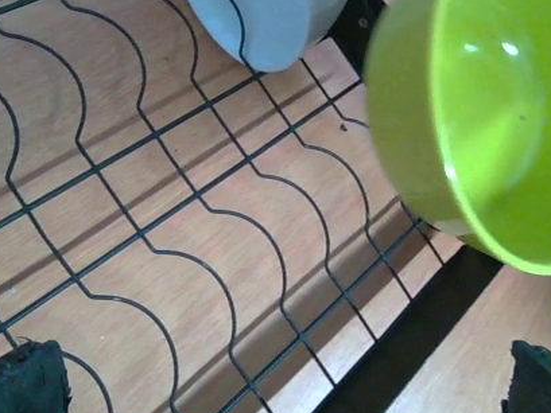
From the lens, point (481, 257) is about 30.9 centimeters away.
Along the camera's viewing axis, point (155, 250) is 27.3 centimeters out.
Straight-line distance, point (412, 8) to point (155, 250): 18.2 centimeters.
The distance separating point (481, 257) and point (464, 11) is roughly 16.6 centimeters.
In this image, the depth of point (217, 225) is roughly 29.4 centimeters.
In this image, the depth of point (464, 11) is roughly 18.8 centimeters.
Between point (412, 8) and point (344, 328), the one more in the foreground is point (412, 8).
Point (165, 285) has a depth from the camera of 27.4 centimeters.
